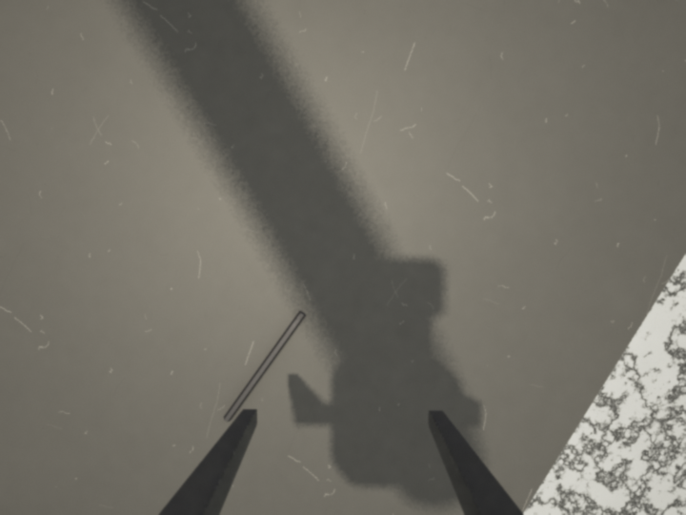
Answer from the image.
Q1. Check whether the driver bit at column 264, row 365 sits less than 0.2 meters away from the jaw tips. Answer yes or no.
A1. Yes.

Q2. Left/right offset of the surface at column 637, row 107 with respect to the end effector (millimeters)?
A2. From here, 139 millimeters to the right.

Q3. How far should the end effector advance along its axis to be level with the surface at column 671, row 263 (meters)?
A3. The surface at column 671, row 263 is 0.054 meters ahead.

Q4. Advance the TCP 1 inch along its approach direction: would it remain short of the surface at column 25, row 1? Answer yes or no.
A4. Yes.

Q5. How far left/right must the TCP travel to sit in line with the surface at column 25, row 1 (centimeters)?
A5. 14.6 centimeters to the left to line up with the surface at column 25, row 1.

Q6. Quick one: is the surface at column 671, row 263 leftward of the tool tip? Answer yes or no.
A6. No.

